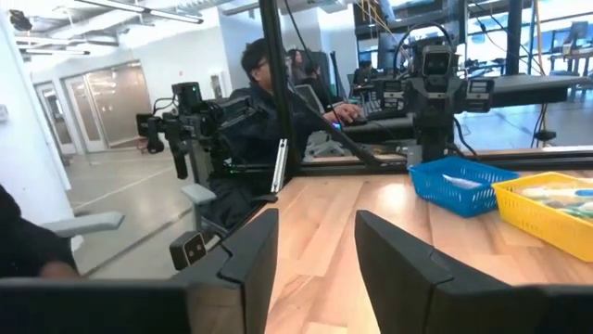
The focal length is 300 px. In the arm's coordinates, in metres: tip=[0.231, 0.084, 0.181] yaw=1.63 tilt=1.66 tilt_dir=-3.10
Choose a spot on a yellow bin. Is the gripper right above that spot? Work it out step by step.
Yellow bin: pixel (562, 230)
Going straight down, the gripper lands: below the image
Gap right in the image ≈ 0.298 m
Gap up in the image ≈ 0.230 m
Image right, in the arm's axes = (cos(yaw), sin(yaw)) = (cos(1.63), sin(1.63)) = (-0.059, 0.998)
Image up, in the arm's axes = (-sin(yaw), cos(yaw)) = (-0.998, -0.059)
Move = gap right × image right + gap up × image up = 0.298 × (-0.059, 0.998) + 0.230 × (-0.998, -0.059) = (-0.247, 0.284) m
Goal = tip + move = (0.231, 0.084) + (-0.247, 0.284) = (-0.016, 0.368) m
Distance to move = √((-0.247)² + 0.284²) = 0.376 m
Lined up (within 0.02 m)? 0.376 ≥ 0.02, so no
